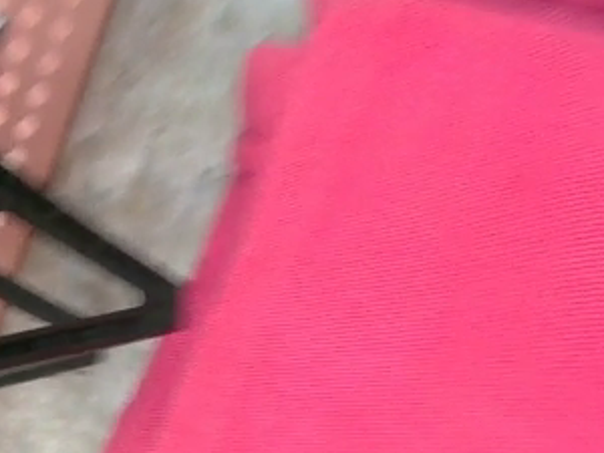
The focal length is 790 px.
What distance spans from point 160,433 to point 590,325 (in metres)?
0.144

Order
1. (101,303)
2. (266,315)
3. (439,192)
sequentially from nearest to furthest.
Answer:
(439,192)
(266,315)
(101,303)

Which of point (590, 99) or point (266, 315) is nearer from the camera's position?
point (590, 99)

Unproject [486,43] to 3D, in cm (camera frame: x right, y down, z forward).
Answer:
(5.0, -4.9, 22.7)

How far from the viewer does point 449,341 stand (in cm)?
21.6

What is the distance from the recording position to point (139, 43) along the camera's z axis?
34.7 cm

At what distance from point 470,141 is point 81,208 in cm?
19.4

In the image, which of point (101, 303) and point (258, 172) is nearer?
point (258, 172)

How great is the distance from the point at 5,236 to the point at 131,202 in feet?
0.243

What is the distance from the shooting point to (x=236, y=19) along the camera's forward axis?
313 millimetres

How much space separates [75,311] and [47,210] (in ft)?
0.457

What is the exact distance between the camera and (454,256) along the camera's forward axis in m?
0.220

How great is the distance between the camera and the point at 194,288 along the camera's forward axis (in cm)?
28.4

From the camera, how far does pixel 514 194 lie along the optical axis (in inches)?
8.38

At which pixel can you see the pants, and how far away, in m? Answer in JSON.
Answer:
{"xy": [568, 282], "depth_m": 0.199}

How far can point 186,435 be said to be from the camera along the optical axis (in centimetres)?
25.9

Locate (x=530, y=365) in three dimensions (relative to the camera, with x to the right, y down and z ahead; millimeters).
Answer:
(57, 35, 200)

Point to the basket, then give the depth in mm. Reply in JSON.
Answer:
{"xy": [39, 37], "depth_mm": 338}

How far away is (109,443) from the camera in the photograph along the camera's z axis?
28.4cm
